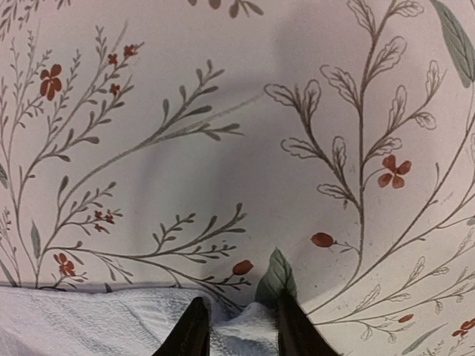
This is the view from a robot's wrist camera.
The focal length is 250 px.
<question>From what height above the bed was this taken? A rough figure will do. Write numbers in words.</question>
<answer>seven centimetres</answer>
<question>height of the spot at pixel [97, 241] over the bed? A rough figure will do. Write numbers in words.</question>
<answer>zero centimetres</answer>
